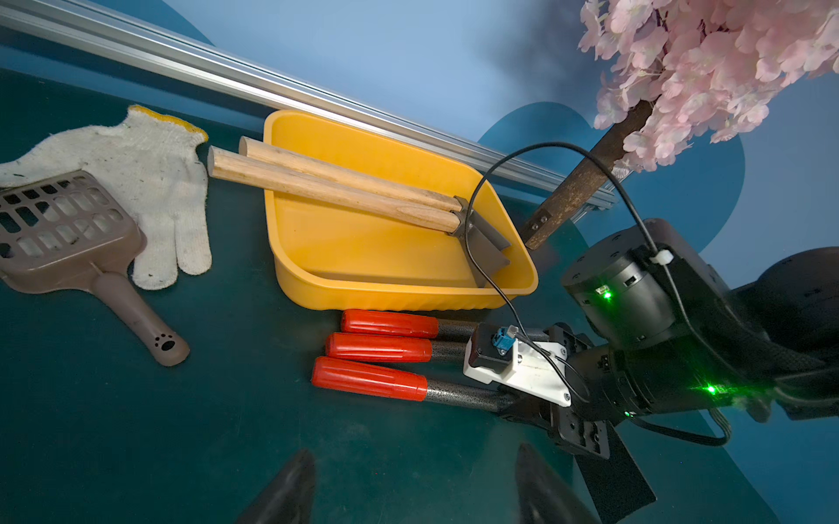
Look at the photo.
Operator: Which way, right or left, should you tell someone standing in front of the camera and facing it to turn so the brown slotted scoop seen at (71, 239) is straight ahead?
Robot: right
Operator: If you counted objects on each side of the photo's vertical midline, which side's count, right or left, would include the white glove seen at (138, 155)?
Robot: left
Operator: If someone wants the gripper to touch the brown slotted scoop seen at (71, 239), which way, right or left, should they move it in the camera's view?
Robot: left
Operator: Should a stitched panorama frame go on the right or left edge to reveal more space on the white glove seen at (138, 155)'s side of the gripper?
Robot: left
